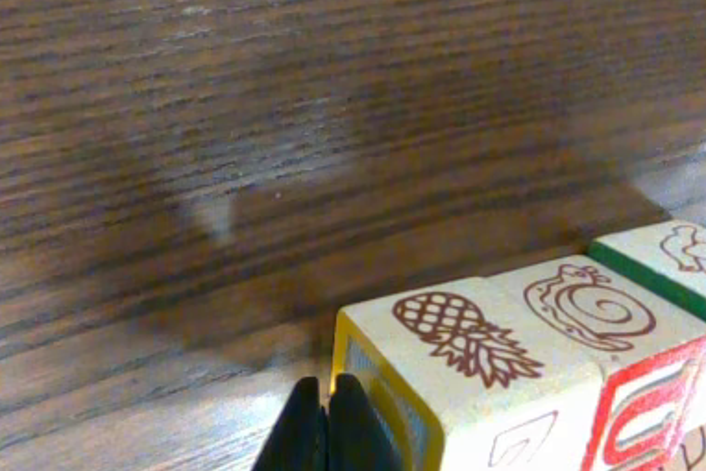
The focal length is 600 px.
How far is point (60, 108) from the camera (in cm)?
7.0
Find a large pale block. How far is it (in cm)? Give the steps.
Location: (608, 320)
Endpoints: (585, 257), (659, 462)
Size in the image = √((659 - 585)² + (462 - 257)²) = 218 px
Real size ≈ 3.9 cm
Distance from the camera = focal length · real size / size in the image = 600 · 3.9 / 218 = 10.7 cm
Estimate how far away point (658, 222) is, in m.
0.14
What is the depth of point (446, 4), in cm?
9.0
